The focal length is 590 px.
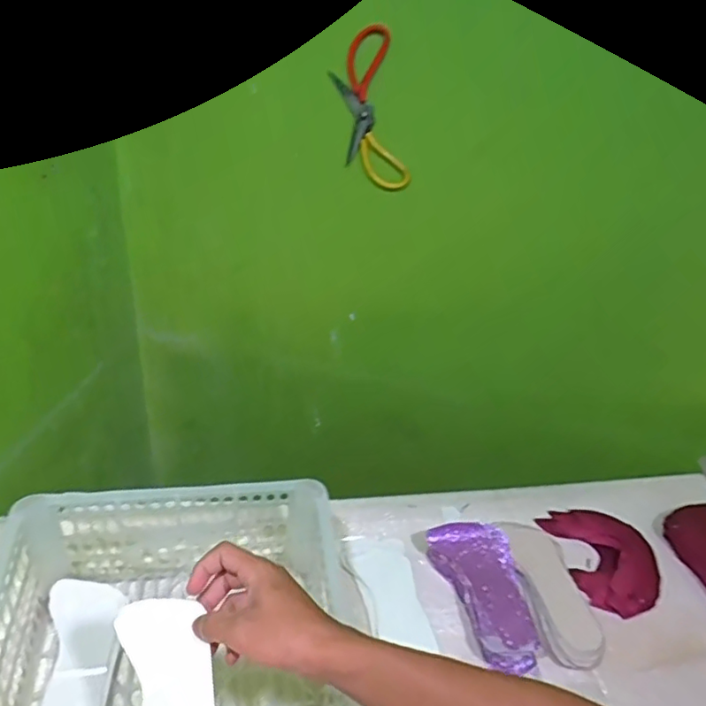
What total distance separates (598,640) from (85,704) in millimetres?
549

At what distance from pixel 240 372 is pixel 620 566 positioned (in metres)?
0.84

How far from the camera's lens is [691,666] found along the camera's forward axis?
0.68 meters

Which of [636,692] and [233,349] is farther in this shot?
[233,349]

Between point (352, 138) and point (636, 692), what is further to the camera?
point (352, 138)

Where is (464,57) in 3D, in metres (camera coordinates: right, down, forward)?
(0.176, -0.468, 0.938)

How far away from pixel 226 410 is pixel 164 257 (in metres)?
0.39

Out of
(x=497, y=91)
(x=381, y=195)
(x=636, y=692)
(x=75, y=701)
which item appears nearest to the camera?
(x=75, y=701)

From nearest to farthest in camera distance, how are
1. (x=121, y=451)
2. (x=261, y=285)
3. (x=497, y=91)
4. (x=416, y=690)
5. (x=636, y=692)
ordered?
(x=416, y=690), (x=636, y=692), (x=497, y=91), (x=261, y=285), (x=121, y=451)

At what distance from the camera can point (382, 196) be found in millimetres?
989

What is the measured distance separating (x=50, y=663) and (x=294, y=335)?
739 mm

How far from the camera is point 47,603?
634 millimetres

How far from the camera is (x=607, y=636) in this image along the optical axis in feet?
2.25

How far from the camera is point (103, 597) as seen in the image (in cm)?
64.3

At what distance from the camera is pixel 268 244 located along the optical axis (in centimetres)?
111.2

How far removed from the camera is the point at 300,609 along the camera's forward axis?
0.44 meters

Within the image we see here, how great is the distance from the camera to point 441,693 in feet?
1.27

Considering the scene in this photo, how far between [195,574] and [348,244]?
2.306ft

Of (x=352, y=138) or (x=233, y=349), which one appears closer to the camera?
(x=352, y=138)

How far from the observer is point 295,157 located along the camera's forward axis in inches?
39.43

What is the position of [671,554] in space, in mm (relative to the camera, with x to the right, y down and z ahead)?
(420, 265, 778)

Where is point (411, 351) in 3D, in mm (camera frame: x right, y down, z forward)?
(122, -3, 1223)

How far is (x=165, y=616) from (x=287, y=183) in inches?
29.71
